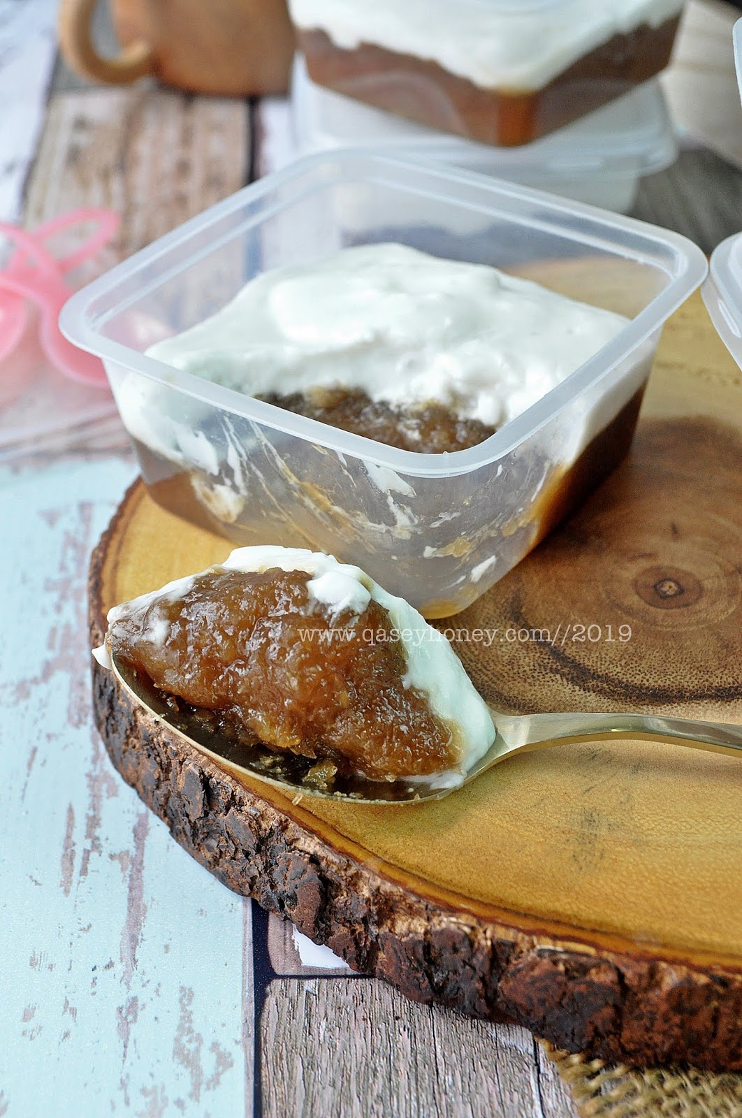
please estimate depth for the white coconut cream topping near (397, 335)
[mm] Depth: 319 millimeters.
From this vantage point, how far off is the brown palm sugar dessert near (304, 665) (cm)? Somewhere near 27.6 centimeters.
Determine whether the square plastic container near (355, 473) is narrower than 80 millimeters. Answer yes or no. No.
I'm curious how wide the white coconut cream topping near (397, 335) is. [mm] About 91 millimeters across.
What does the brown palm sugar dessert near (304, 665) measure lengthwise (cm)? It comes to about 6.7 centimeters.
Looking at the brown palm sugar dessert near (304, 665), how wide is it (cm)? It measures about 3.3 centimeters.
